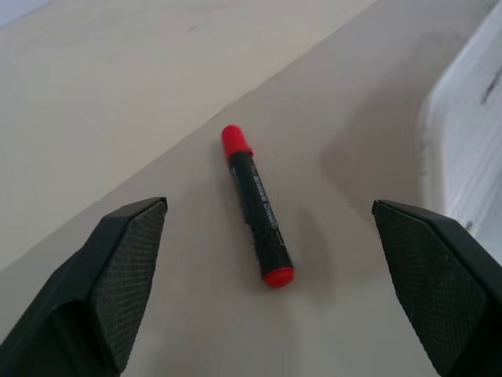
> how wide the red marker near (276, 267) is (millimetres)? Digits only.
16
> Work out how far the red marker near (276, 267) is from the camera's viewpoint. (Unit: millimetres) Digits only.
157
